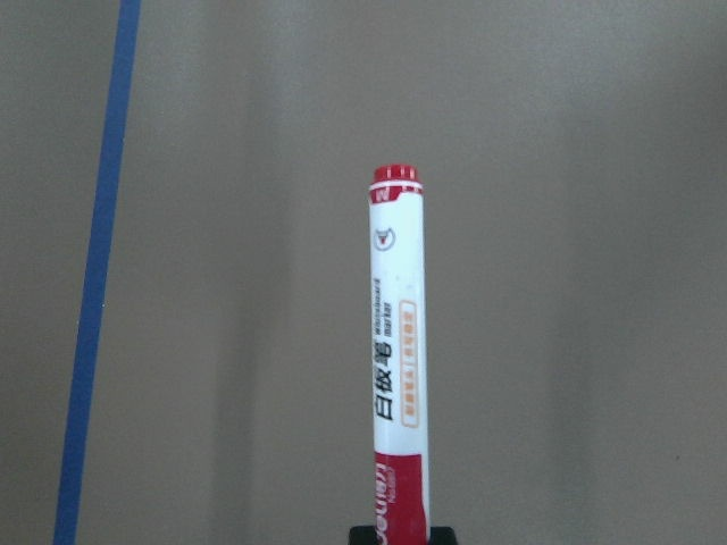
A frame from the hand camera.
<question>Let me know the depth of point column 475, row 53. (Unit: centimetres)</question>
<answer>26.9 centimeters</answer>
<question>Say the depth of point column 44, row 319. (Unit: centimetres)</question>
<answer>24.9 centimeters</answer>
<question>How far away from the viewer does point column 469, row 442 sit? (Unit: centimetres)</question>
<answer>26.2 centimeters</answer>
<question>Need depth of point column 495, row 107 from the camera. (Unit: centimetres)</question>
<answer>26.8 centimeters</answer>
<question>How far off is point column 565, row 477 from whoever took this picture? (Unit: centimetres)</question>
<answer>26.4 centimeters</answer>
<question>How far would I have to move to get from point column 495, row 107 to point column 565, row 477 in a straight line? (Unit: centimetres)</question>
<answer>19.0 centimeters</answer>
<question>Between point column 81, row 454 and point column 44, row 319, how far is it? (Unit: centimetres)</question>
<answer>6.6 centimeters</answer>
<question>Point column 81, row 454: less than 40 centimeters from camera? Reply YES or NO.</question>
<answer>YES</answer>
